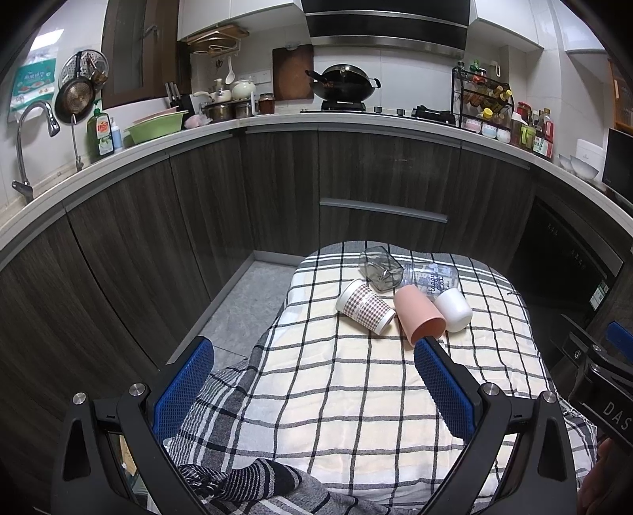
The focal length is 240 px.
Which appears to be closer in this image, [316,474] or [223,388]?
[316,474]

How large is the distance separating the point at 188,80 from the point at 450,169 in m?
1.703

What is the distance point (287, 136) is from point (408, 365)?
0.964m

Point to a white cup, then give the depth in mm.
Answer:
[454, 309], 384 mm

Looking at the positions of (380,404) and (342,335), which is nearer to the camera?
(380,404)

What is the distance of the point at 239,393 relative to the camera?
28.5 cm

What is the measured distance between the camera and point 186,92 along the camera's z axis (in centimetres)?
116.4

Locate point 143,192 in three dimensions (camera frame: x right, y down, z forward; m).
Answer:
(-0.508, -0.229, 0.570)

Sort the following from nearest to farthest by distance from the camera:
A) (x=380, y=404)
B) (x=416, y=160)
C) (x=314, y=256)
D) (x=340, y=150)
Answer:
(x=380, y=404) → (x=314, y=256) → (x=416, y=160) → (x=340, y=150)

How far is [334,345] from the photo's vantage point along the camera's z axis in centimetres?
40.1

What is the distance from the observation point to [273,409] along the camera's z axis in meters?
0.300

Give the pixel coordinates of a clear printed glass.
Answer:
(429, 276)

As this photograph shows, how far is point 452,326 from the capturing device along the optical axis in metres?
0.384

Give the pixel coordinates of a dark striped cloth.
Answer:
(253, 485)

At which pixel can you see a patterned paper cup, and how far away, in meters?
[365, 305], 0.403 meters

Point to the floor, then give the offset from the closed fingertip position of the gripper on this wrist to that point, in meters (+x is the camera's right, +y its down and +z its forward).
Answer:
(245,305), offset (-0.331, 0.145, 1.020)

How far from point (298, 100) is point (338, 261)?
49.36 inches

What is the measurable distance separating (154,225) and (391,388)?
771 millimetres

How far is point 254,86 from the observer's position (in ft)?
3.880

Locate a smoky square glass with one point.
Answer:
(379,268)

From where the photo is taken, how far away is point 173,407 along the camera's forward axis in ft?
0.213

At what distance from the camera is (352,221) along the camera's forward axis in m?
1.093

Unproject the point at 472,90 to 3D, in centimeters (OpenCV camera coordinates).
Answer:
(83.2, -93.5, 80.7)
